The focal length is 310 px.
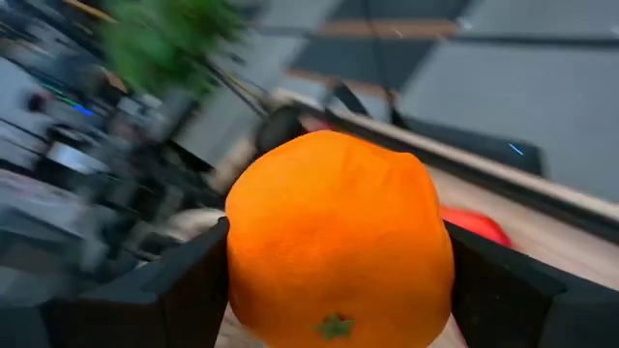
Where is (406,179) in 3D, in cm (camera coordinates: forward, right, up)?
(8.6, 2.8, -0.1)

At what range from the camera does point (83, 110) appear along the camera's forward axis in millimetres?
3287

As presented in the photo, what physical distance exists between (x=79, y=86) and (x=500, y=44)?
379.8cm

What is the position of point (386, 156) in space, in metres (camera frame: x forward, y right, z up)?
(0.092, 0.023, 0.006)

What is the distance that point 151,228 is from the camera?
532mm

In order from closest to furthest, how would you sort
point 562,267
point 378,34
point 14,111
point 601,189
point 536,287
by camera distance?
point 536,287
point 562,267
point 601,189
point 378,34
point 14,111

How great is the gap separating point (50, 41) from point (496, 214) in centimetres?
430.5

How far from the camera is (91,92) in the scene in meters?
3.285

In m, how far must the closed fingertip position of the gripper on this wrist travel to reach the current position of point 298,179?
0.033

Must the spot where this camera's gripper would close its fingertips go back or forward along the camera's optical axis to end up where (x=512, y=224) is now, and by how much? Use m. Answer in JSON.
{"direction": "forward", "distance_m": 0.274}

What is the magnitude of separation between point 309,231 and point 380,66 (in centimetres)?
222.6

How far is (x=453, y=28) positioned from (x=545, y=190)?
6.060 feet

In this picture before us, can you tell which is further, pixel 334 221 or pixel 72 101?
pixel 72 101

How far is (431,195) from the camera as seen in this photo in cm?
8.8

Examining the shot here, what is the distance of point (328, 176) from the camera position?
3.27 inches

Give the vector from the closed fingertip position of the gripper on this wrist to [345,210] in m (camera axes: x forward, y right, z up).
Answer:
(-0.030, -0.001, 0.010)

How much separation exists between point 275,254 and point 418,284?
3.7 cm

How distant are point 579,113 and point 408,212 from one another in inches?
59.52

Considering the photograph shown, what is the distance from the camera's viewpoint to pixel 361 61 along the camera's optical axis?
226.0 centimetres

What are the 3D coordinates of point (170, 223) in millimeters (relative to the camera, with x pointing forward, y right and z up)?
(553, -241, -84)

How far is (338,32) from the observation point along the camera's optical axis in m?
2.696

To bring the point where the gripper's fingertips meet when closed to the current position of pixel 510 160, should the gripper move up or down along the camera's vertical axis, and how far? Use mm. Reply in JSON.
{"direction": "up", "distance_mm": 41}

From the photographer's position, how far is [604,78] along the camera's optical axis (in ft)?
3.901

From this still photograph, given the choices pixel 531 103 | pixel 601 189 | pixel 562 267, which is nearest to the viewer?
pixel 562 267

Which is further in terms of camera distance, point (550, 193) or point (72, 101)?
point (72, 101)

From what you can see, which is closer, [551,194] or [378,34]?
[551,194]

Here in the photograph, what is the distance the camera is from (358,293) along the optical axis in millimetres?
78
